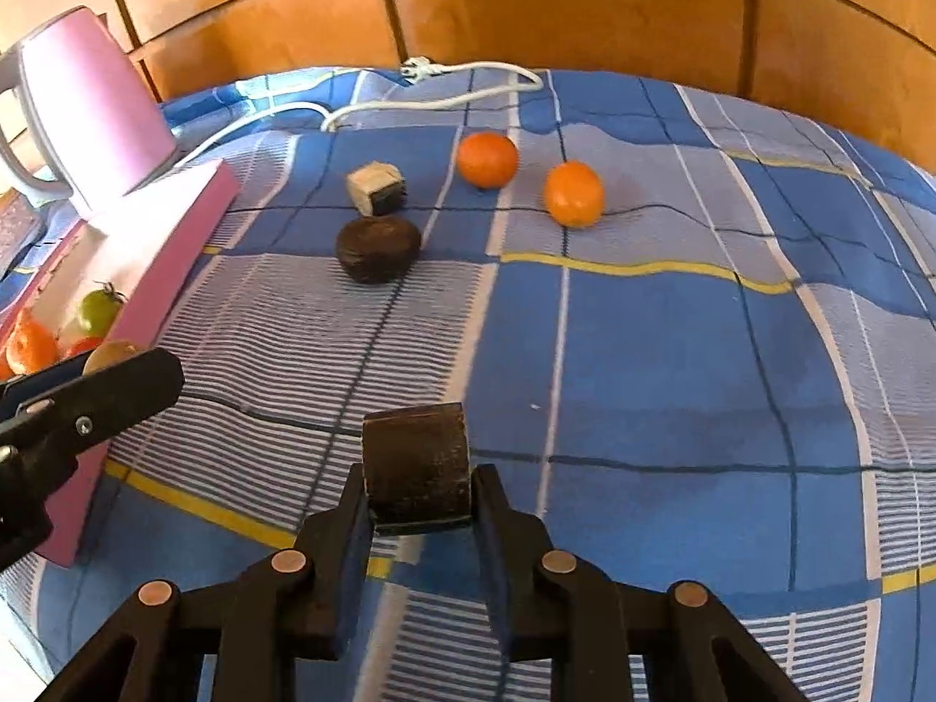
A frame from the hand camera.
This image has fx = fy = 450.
[request] If crop_x is updated from the dark round fruit at (373, 248)'s center x to the green tomato at (99, 307)'s center x, does the crop move toward the right or left?
[reply] left
[request] False or true: from the camera, it is false that the green tomato at (99, 307) is right of the dark round fruit at (373, 248)?
[reply] true
[request] If the blue checked cloth at (751, 382) were shoved to the right across the picture, would it head toward the edge or the middle?
[reply] the edge
[request] Pushing the blue checked cloth at (751, 382) rightward: does that bring it nearer the image centre?
[reply] no
